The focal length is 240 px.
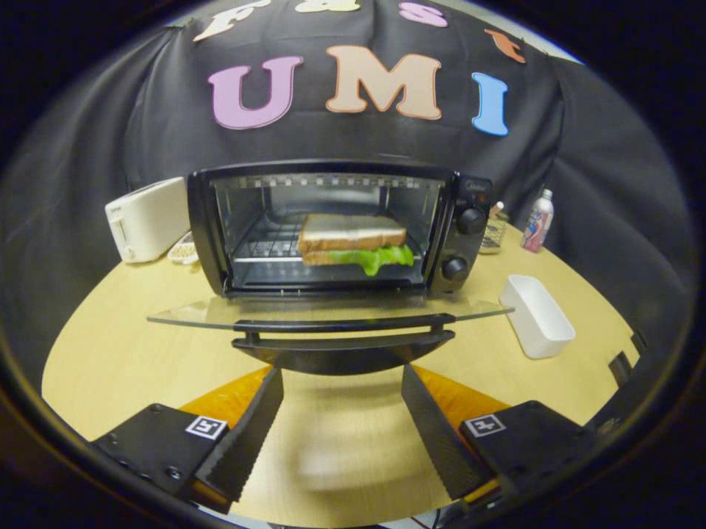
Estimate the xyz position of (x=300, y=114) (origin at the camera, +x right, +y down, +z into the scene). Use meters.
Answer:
(-0.143, -0.485, 0.542)

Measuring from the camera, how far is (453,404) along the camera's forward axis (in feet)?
0.280

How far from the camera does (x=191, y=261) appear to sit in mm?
352

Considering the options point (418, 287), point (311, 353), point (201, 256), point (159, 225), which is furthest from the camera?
point (159, 225)

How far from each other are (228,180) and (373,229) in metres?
0.172

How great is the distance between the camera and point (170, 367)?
18.1 centimetres

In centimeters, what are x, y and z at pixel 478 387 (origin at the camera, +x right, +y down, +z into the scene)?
(13.3, 14.6, 19.6)

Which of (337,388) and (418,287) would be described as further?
(418,287)

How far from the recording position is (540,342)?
209mm

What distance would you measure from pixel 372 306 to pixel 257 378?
0.663 feet

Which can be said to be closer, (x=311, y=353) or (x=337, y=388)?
(x=311, y=353)

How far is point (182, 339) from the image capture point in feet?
0.721

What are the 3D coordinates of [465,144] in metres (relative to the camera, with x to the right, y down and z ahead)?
(0.374, -0.463, 0.647)

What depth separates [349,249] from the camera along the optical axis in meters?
0.266

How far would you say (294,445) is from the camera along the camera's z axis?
13.6cm

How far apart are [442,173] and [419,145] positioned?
532 mm

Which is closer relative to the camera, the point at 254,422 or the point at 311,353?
the point at 254,422

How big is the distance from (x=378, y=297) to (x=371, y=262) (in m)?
0.065

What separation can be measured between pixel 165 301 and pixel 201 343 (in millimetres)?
121

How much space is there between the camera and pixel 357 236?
26.3 cm

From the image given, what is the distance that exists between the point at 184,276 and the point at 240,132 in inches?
20.23

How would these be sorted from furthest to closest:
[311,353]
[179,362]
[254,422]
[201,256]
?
[201,256], [179,362], [311,353], [254,422]

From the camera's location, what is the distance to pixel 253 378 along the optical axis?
11.4 cm
